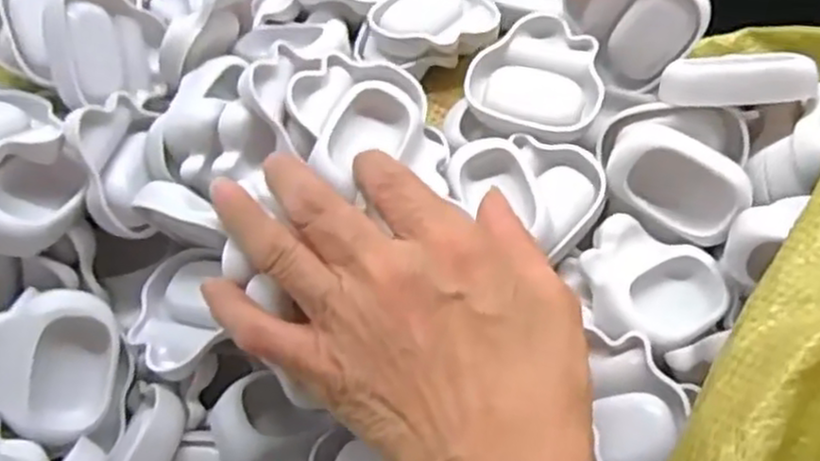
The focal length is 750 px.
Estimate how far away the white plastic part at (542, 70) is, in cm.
36.0
